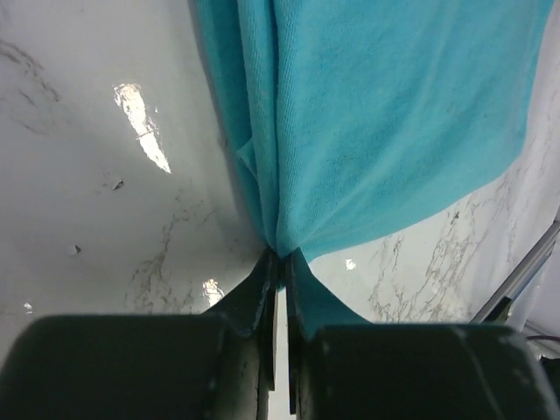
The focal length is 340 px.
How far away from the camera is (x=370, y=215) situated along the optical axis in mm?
178

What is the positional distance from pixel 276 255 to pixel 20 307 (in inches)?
3.22

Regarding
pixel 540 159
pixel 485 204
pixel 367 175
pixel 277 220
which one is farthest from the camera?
pixel 540 159

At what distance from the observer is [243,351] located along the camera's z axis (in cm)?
4.6

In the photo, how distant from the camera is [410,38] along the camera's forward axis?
15.0 centimetres

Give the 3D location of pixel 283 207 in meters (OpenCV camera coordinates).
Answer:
(-0.001, -0.001, 0.130)

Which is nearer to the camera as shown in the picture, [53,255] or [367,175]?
[53,255]

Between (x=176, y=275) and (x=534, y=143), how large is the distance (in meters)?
0.368

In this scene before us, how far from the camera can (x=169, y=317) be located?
0.034m

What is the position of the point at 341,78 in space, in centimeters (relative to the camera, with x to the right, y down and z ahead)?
(2.2, -5.2, 13.3)

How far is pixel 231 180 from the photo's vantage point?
125 mm

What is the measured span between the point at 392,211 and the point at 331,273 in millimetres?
48

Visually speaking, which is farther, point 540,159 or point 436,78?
point 540,159

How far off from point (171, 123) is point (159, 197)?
24 mm

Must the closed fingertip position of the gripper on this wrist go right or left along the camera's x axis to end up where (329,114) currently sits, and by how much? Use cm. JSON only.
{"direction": "right", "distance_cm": 1.9}

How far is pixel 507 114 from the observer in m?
0.238

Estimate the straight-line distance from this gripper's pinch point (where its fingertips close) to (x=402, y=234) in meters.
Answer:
0.110

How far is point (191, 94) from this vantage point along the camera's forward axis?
104mm

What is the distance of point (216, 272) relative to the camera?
0.137m

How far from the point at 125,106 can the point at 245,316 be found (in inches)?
2.57

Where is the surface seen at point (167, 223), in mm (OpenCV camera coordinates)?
(-40, 4, 115)

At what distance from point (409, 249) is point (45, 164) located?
221 mm

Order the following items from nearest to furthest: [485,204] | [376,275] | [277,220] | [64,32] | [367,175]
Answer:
[64,32] < [277,220] < [367,175] < [376,275] < [485,204]

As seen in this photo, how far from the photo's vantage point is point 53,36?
0.079 metres

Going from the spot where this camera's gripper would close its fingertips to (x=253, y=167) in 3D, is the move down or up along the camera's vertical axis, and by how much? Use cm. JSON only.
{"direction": "up", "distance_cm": 3.4}

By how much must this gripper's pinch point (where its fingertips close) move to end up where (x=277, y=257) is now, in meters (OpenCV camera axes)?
(-0.001, -0.001, -0.017)

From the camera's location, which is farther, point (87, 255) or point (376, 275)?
point (376, 275)
